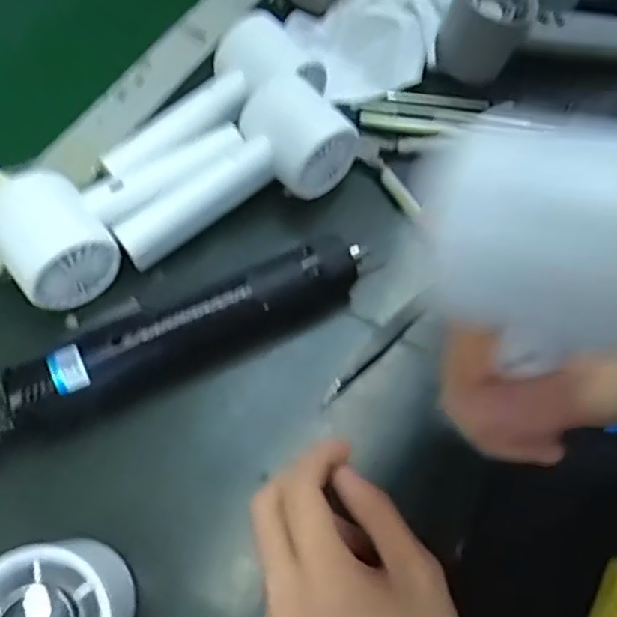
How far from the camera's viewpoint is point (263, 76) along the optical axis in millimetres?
373

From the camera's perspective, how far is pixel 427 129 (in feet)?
1.360

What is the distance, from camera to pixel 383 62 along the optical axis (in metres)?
0.431

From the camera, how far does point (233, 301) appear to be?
0.319m

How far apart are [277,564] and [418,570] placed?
0.059 m

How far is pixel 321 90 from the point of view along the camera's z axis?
391mm

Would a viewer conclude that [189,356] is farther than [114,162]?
No

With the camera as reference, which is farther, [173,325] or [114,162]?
[114,162]

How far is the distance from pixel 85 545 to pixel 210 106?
26.5 cm

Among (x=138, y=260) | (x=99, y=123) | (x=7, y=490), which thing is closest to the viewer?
(x=7, y=490)

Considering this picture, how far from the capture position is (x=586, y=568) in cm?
36.5

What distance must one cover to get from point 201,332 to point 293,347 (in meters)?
0.056

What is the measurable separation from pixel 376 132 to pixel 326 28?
9.7cm

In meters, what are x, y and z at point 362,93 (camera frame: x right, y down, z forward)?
(0.040, -0.160, 0.440)

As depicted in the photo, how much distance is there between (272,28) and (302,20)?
0.216ft

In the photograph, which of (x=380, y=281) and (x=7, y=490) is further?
(x=380, y=281)

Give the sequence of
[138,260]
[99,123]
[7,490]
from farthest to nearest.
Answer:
[99,123]
[138,260]
[7,490]

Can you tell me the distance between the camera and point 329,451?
0.265m

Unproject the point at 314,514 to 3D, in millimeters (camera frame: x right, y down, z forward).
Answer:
(3, 85, 243)

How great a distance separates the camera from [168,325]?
30.7 cm

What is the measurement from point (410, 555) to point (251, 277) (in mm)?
163

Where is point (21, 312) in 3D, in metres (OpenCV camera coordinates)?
(-0.168, 0.002, 0.345)

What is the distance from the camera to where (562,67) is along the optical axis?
431mm
